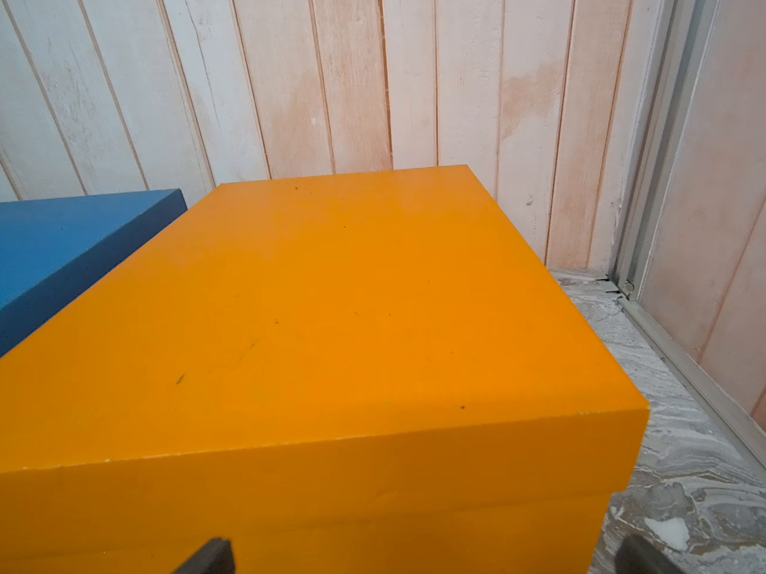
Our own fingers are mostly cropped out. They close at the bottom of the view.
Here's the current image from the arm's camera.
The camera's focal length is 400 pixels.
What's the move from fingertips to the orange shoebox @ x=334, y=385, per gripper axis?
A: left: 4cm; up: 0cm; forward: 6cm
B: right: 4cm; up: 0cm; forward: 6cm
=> A
